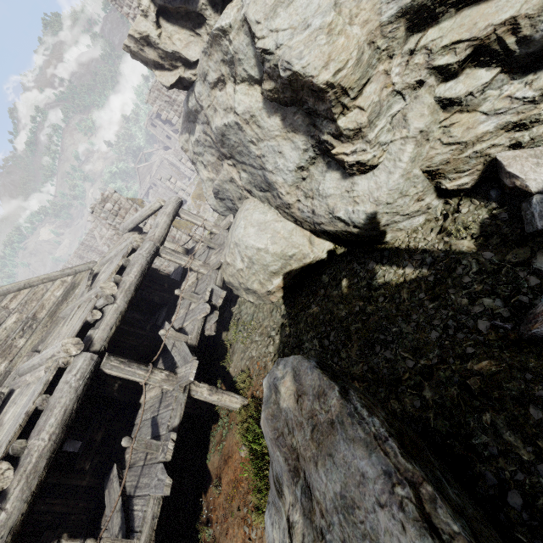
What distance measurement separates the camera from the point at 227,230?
38.4ft

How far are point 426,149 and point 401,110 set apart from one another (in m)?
0.81

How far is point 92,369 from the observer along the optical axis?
19.4 ft

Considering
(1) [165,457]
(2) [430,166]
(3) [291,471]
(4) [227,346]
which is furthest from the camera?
(4) [227,346]

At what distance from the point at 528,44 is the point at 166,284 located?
11270 mm

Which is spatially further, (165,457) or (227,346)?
(227,346)

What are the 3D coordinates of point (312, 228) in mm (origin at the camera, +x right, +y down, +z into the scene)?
(1123, -1169, 7406)

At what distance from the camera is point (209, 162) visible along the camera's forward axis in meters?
10.5

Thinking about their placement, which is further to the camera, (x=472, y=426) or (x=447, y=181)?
(x=447, y=181)

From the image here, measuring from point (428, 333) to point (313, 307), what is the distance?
309cm

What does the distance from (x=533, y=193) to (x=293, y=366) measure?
173 inches

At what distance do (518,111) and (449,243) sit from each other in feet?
7.12

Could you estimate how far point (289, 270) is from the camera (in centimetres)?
787

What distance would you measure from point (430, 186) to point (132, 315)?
42.1ft

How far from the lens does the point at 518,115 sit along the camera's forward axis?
4105 millimetres

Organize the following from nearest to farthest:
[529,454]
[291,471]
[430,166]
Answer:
1. [291,471]
2. [529,454]
3. [430,166]

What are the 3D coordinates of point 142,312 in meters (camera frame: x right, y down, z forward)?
(-5.94, 1.90, 12.54)

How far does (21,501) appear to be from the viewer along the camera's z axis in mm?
4418

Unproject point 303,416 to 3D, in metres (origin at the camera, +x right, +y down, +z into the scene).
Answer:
(0.34, 1.53, 2.88)

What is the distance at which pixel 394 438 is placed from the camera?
215 cm

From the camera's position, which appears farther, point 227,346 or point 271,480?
point 227,346

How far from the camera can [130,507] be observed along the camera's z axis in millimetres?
5551

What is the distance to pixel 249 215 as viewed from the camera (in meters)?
8.64
